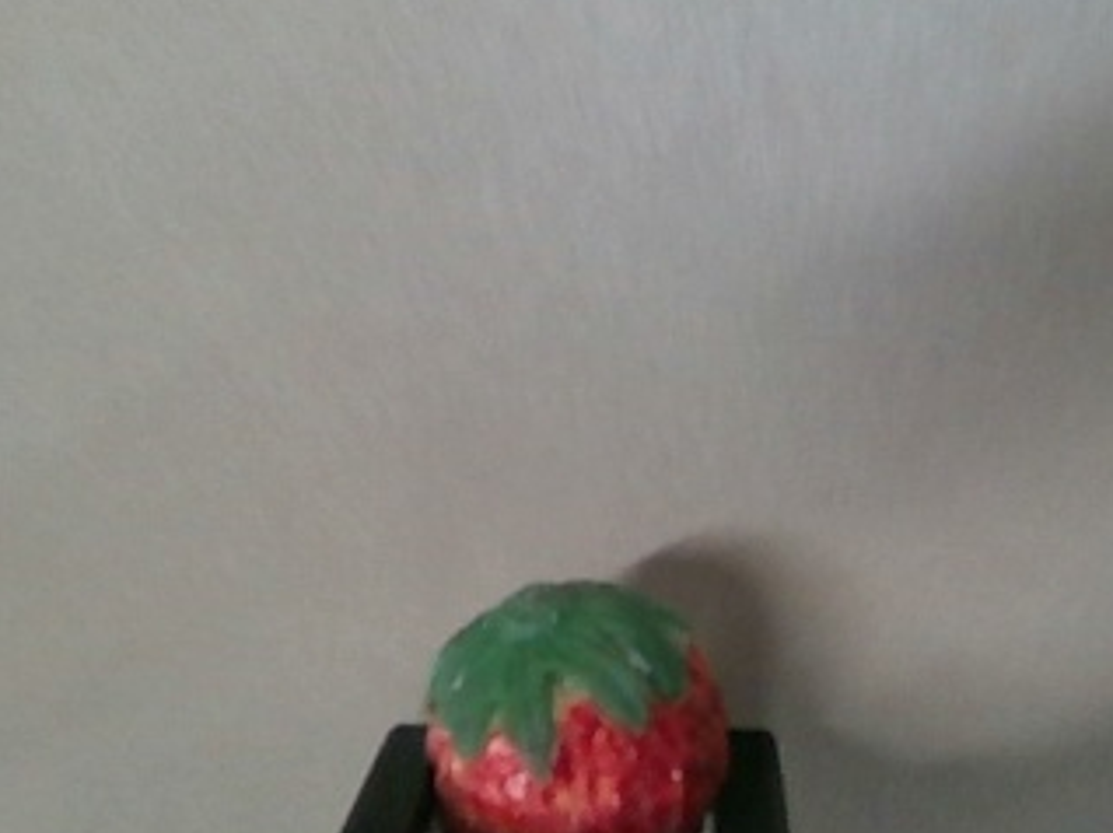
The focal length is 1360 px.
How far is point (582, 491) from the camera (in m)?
0.17
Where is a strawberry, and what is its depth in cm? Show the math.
Location: (579, 733)
Opposite edges: (428, 742), (726, 742)
Size in pixels = 726 − 428 = 298 px
Physical size ≈ 3.2 cm
Depth = focal length × physical size / size in pixels = 1360 × 3.2 / 298 = 14.6 cm
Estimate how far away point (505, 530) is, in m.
0.17
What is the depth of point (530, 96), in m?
0.16
